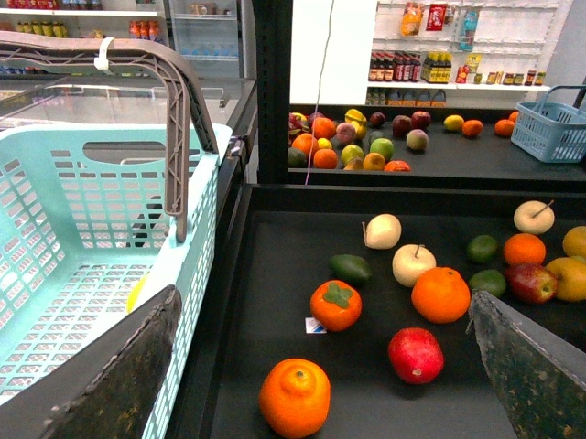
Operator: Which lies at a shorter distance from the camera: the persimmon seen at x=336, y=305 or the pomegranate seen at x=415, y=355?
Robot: the pomegranate
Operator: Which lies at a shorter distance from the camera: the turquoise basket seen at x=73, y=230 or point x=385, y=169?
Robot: the turquoise basket seen at x=73, y=230
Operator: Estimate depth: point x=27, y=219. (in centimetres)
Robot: roughly 44.9 centimetres
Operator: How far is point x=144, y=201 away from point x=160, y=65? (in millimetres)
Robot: roughly 284 millimetres
